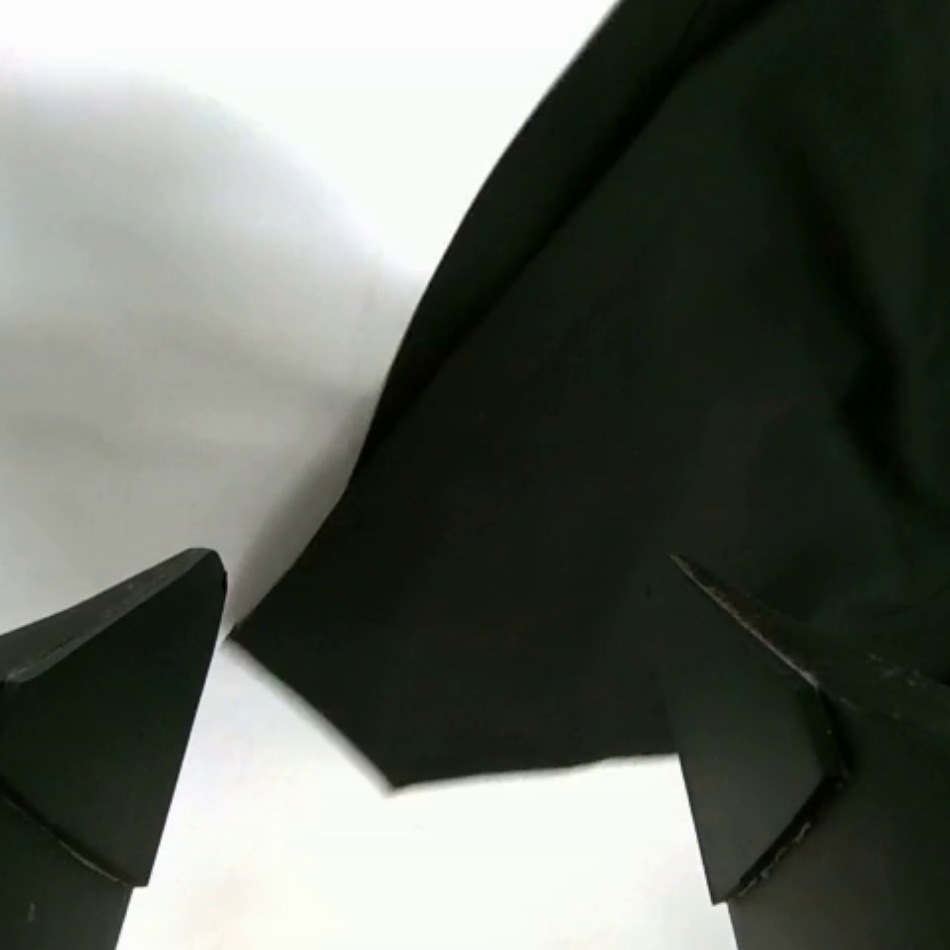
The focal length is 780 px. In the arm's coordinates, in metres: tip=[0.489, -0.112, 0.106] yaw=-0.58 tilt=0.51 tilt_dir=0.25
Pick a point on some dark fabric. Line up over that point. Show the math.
Dark fabric: at (759, 317)
Where the gripper would land: (334, 397)
Gap right in the picture ≈ 0.135 m
Gap up in the picture ≈ 0.012 m
Picture right, in the arm's axes = (cos(yaw), sin(yaw)) = (cos(-0.58), sin(-0.58)) = (0.836, -0.548)
Picture up, in the arm's axes = (-sin(yaw), cos(yaw)) = (0.548, 0.836)
Move = gap right × picture right + gap up × picture up = 0.135 × (0.836, -0.548) + 0.012 × (0.548, 0.836) = (0.119, -0.064) m
Goal = tip + move = (0.489, -0.112) + (0.119, -0.064) = (0.608, -0.176) m
Length of the move = √(0.119² + (-0.064)²) = 0.135 m
Lined up already (within 0.02 m)? 0.135 ≥ 0.02, so no
